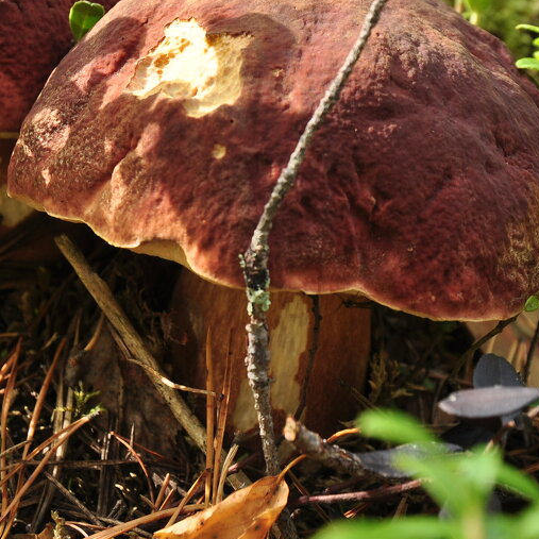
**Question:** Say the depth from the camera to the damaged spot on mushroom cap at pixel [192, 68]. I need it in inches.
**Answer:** 10.5 inches

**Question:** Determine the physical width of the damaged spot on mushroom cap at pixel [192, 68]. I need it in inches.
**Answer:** 1.0 inches

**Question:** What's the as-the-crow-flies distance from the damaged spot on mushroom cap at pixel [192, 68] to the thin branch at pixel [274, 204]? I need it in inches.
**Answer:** 1.9 inches

